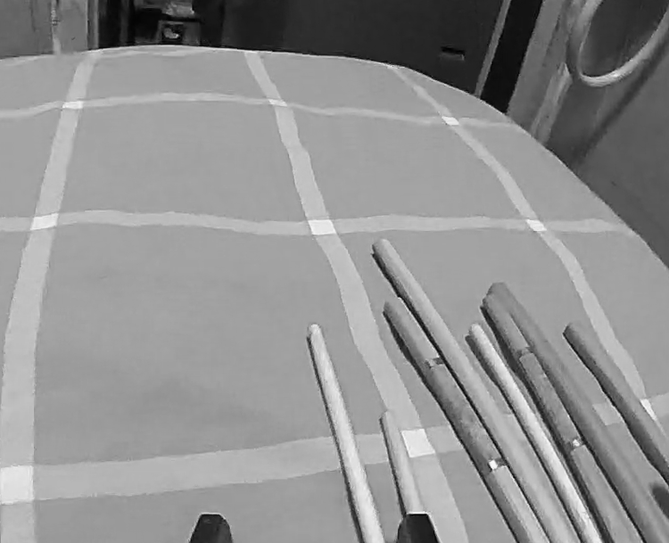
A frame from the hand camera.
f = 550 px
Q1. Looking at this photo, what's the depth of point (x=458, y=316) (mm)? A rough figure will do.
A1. about 195 mm

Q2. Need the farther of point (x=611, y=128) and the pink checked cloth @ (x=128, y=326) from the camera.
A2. point (x=611, y=128)

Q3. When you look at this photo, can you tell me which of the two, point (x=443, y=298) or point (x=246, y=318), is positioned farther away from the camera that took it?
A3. point (x=443, y=298)

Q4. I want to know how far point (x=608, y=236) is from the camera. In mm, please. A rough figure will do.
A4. about 270 mm

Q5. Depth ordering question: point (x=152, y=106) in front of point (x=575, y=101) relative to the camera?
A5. yes

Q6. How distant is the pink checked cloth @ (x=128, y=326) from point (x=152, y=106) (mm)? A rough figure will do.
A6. about 154 mm

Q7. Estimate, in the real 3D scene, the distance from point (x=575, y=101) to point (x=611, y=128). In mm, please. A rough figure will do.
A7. about 77 mm

